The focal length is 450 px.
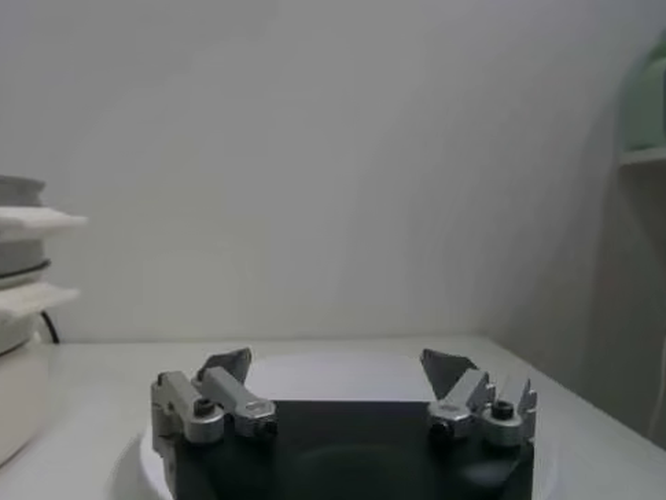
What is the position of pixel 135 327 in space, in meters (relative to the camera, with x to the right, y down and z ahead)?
(-0.300, 0.117, 0.668)

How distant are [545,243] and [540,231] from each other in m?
0.023

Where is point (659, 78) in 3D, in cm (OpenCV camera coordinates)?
(49.9, -26.1, 70.2)

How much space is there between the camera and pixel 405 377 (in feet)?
1.655

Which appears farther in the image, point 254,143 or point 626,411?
point 626,411

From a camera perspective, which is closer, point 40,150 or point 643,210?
point 40,150

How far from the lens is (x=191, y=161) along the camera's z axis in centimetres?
65.0

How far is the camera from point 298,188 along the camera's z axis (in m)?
0.677

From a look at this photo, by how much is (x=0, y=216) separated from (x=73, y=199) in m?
0.383

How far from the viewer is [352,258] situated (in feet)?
2.314

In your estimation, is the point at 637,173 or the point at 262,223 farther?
the point at 637,173

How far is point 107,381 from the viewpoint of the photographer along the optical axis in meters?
0.513

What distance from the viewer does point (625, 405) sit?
0.811 meters

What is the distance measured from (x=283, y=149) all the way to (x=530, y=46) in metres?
0.418

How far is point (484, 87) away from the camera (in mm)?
705

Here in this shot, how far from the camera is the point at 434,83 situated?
69.2 cm

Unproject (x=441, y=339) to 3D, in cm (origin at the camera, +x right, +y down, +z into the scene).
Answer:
(17.2, 14.3, 72.2)

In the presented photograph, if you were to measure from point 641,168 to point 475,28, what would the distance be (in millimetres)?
368

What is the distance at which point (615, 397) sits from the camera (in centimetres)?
80.7

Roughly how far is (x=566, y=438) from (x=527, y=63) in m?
0.556

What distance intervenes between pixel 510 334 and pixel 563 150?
313mm
